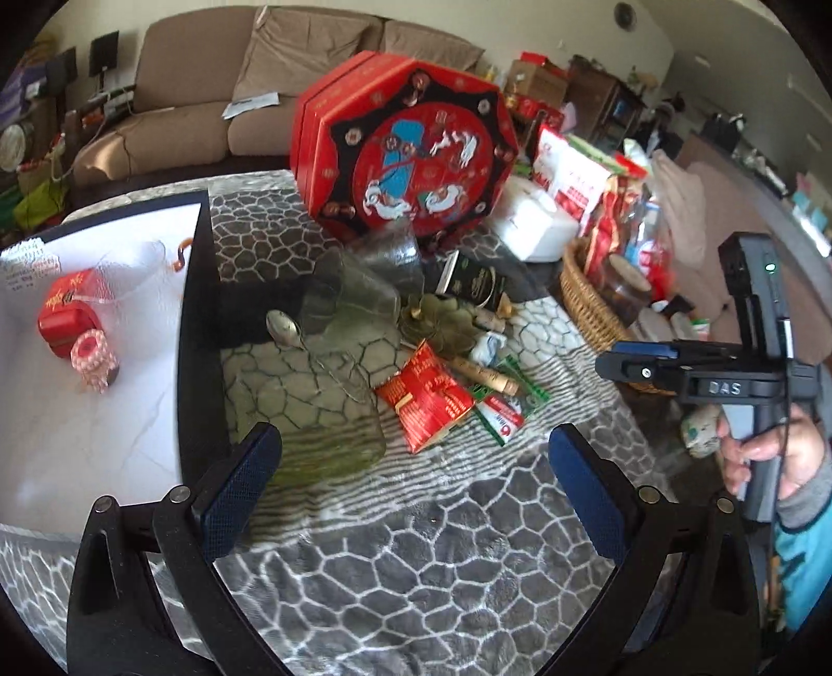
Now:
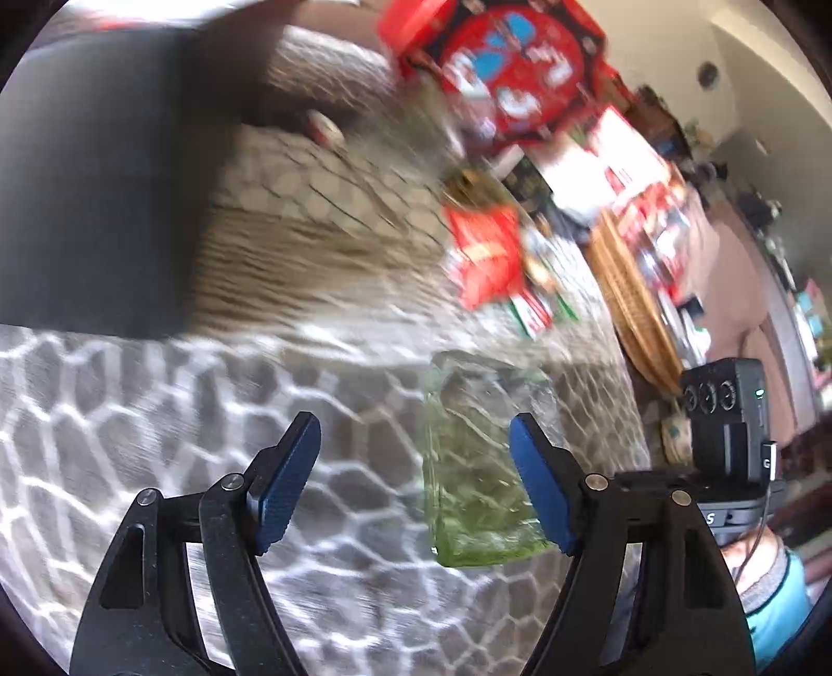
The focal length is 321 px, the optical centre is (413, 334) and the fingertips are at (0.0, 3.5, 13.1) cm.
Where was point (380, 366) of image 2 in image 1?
[377, 522]
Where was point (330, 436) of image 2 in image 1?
[356, 577]
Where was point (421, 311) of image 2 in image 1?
[399, 471]
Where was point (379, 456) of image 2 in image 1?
[391, 578]
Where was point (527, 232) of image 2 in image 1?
[478, 347]
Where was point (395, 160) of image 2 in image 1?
[352, 326]
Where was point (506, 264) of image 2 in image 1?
[460, 392]
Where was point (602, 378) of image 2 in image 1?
[592, 432]
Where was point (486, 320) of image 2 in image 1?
[457, 448]
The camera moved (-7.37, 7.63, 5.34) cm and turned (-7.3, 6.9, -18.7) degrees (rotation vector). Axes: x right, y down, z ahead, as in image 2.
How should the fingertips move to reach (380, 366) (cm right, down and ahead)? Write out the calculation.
Match in image 1: (377, 522)
Lens distortion: too large to triangulate
Depth by eye ≈ 16.0 cm
Right of the camera = (x - centre x) × depth / focal length = (380 - 413) × 16.0 / 321 = -1.6 cm
Down from the camera = (y - centre y) × depth / focal length = (366 - 334) × 16.0 / 321 = 1.6 cm
Offset = (right, down, depth) - fingertips = (-1.6, 1.6, 16.0) - (0.0, 3.5, 13.1) = (-1.6, -1.9, 2.9) cm
Between the fingers? no
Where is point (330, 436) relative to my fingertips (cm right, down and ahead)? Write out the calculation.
Match in image 1: (356, 577)
Lens distortion: too large to triangulate
Depth by eye ≈ 13.0 cm
Right of the camera ≈ -3.6 cm
Down from the camera ≈ 4.4 cm
Offset = (right, down, depth) - fingertips = (-3.6, 4.4, 13.0) - (0.0, 3.5, 13.1) = (-3.6, 0.9, -0.1) cm
Between the fingers? maybe
